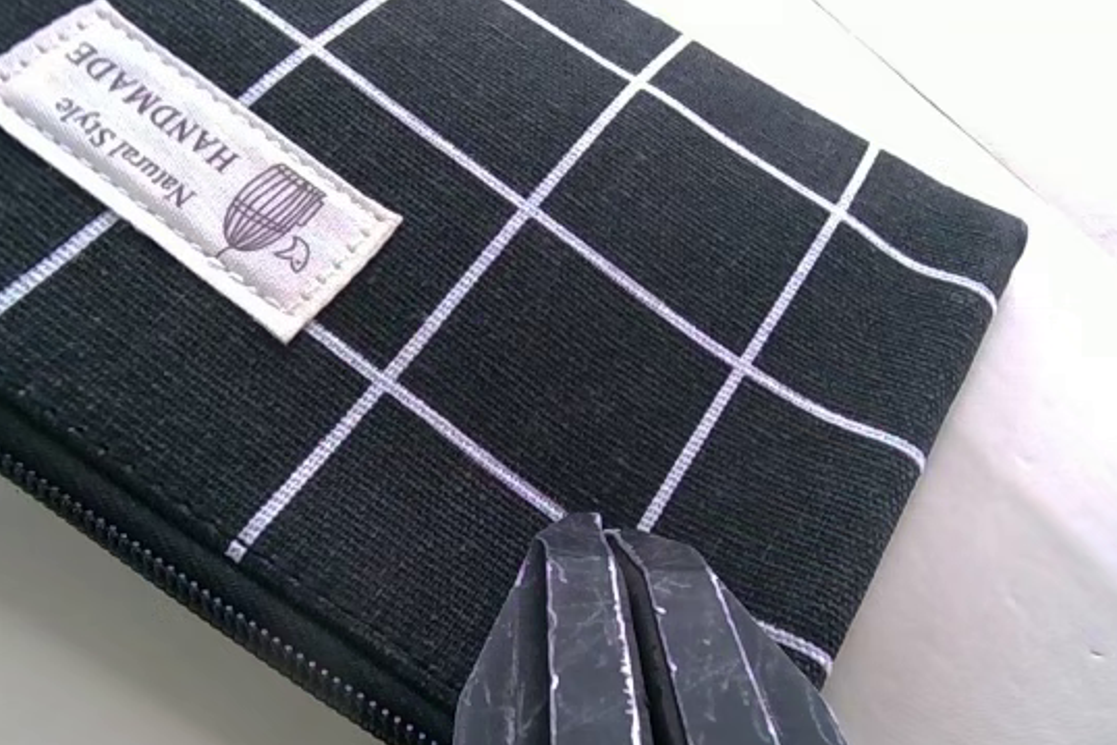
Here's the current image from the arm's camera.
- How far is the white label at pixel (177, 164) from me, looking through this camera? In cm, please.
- Roughly 11.1 centimetres from the viewpoint.
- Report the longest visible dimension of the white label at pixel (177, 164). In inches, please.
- Probably 2.3 inches.
